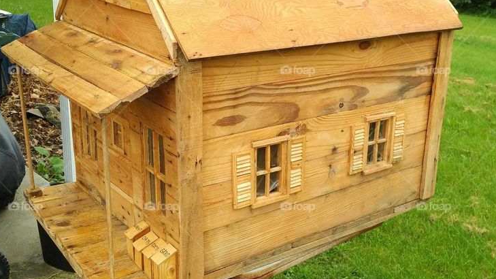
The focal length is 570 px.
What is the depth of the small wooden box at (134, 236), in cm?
243.8
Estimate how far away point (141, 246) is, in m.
2.357
